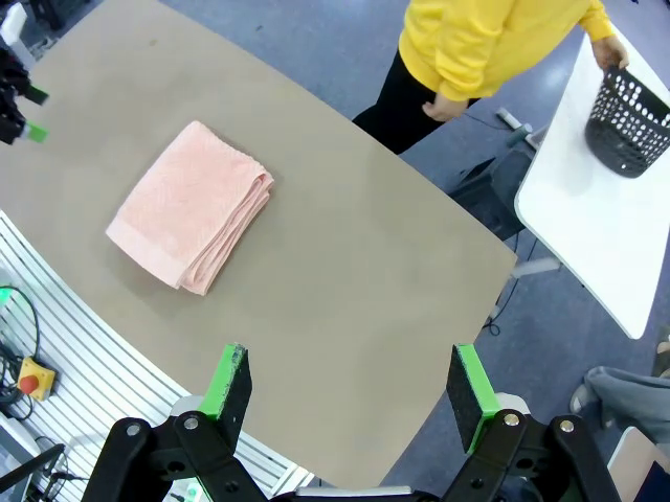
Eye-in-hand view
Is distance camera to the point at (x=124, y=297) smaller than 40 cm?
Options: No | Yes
No
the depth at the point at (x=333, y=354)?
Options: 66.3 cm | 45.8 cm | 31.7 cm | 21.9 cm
66.3 cm
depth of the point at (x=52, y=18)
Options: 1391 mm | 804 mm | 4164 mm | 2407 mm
1391 mm
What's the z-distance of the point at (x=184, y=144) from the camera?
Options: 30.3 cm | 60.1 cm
60.1 cm
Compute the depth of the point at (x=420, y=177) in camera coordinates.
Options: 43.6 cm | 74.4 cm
74.4 cm
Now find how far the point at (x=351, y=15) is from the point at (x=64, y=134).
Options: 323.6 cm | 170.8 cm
170.8 cm
